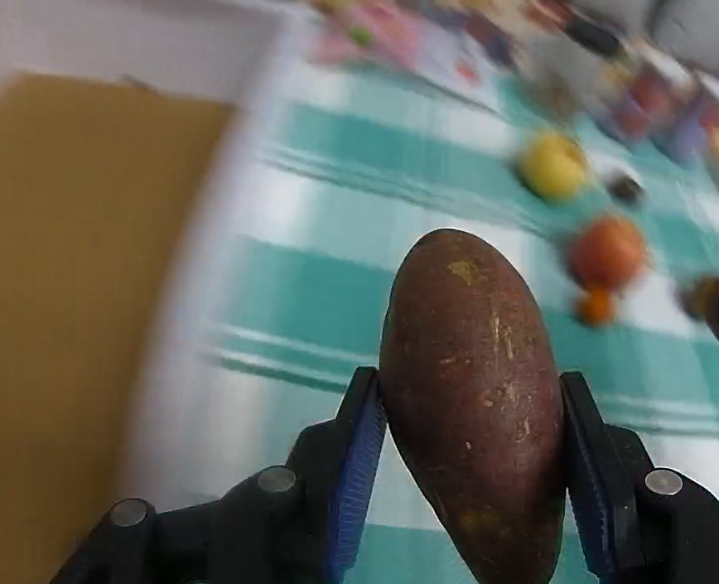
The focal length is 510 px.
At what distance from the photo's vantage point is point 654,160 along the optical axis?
0.571m

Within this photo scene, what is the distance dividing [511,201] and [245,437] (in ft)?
1.025

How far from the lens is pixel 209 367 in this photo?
0.976ft

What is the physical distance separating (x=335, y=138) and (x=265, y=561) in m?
0.415

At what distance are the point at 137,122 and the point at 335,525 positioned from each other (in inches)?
16.19

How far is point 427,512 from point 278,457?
8.9cm

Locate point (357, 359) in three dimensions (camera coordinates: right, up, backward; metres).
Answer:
(-0.002, -0.042, -0.323)

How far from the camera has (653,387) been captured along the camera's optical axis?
0.353 metres

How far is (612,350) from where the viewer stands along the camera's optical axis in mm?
367

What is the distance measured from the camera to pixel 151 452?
167mm

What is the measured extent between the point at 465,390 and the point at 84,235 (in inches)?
12.37

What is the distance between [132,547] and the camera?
76mm

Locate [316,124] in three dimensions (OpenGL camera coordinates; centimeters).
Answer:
(-4.3, 15.1, -45.1)

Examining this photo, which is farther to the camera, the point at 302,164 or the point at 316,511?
the point at 302,164

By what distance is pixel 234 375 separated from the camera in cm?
29.8

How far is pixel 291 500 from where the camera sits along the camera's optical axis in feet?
0.274

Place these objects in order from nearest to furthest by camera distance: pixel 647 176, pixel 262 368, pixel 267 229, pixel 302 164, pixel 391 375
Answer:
pixel 391 375 < pixel 262 368 < pixel 267 229 < pixel 302 164 < pixel 647 176

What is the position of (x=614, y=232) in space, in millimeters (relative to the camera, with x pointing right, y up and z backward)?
(202, 46, -370)

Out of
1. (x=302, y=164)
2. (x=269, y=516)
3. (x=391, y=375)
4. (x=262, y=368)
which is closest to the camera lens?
(x=269, y=516)

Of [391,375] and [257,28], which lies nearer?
[391,375]

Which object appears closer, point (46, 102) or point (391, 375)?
point (391, 375)

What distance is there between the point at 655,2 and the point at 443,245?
1.509m

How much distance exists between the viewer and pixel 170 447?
6.67 inches
